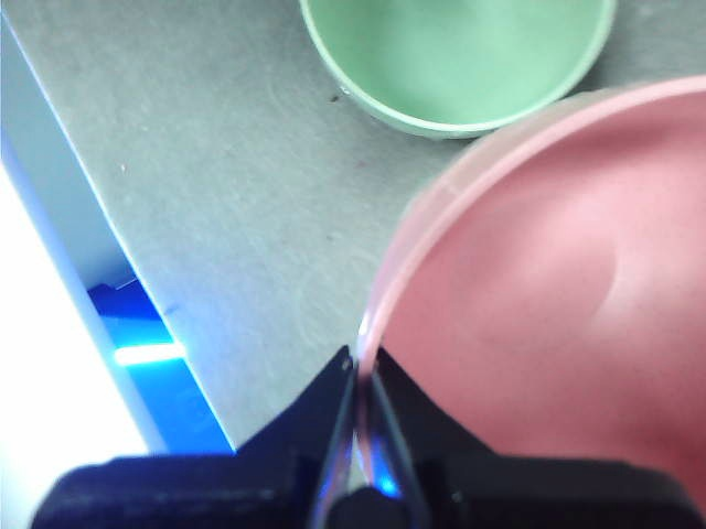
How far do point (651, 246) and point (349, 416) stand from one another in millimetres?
120

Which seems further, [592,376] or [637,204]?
[592,376]

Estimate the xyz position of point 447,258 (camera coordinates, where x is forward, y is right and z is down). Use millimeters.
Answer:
(158, 27, -1)

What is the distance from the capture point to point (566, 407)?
0.175 m

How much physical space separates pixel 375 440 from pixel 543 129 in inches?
2.89

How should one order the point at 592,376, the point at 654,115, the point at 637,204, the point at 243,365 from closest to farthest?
the point at 654,115 < the point at 637,204 < the point at 592,376 < the point at 243,365

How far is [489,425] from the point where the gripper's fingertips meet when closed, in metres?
0.063

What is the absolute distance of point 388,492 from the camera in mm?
92

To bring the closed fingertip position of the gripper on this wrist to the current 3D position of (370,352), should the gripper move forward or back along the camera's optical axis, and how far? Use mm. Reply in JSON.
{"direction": "back", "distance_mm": 23}

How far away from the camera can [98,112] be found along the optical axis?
0.292 m

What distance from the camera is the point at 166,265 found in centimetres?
28.8

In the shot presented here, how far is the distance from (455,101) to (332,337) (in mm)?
156

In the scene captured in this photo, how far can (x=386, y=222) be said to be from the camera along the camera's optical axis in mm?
290

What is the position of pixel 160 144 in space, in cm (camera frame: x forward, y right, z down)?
(29.1, -11.7, -6.9)

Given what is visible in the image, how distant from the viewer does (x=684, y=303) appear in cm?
16.5

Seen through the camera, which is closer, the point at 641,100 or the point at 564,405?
the point at 641,100

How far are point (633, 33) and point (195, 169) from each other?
27.3 centimetres

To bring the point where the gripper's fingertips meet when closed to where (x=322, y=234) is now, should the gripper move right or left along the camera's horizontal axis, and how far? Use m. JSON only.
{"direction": "left", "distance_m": 0.023}

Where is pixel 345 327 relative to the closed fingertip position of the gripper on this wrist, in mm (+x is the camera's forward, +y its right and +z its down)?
(154, -9, 12)

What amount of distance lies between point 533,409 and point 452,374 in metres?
0.033

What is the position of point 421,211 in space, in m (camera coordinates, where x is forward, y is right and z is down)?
(0.118, 0.014, -0.012)

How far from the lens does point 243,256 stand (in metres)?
0.289

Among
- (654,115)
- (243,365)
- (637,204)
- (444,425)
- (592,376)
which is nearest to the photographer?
(444,425)

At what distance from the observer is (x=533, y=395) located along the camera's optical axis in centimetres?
17.6

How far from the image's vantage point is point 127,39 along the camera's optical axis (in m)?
0.294

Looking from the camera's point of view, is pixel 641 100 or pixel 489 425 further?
pixel 489 425

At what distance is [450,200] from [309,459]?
58mm
